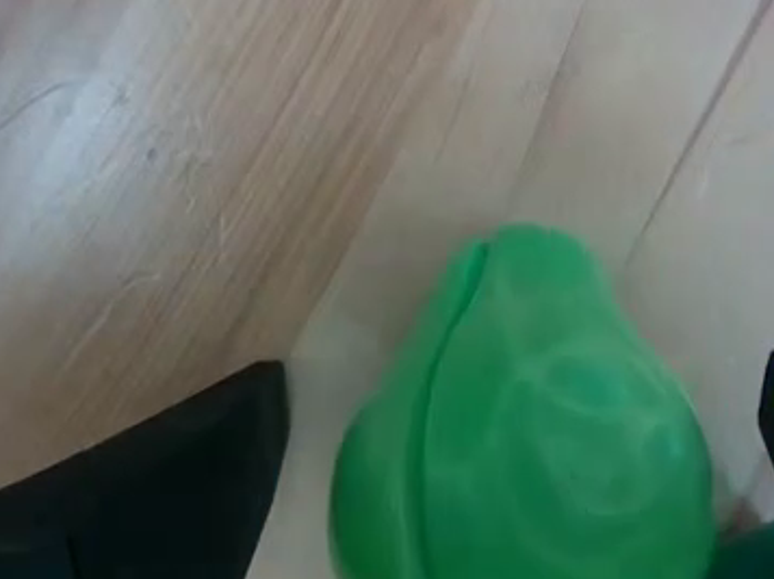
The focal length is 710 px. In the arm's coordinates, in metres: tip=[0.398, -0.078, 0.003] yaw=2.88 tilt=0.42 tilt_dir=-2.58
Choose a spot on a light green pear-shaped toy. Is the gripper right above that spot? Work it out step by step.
Light green pear-shaped toy: pixel (517, 439)
Where the gripper would land: (518, 390)
Offset right in the picture ≈ -0.012 m
Offset up in the picture ≈ 0.002 m
Picture right, in the arm's axes = (cos(yaw), sin(yaw)) = (cos(2.88), sin(2.88)) = (-0.966, 0.259)
Picture up, in the arm's axes = (-sin(yaw), cos(yaw)) = (-0.259, -0.966)
Move = offset right × picture right + offset up × picture up = -0.012 × (-0.966, 0.259) + 0.002 × (-0.259, -0.966) = (0.011, -0.005) m
Goal = tip + move = (0.398, -0.078) + (0.011, -0.005) = (0.409, -0.083) m
Distance to move = √(0.011² + (-0.005)²) = 0.012 m
Lined up (within 0.02 m)? 0.012 < 0.02, so yes
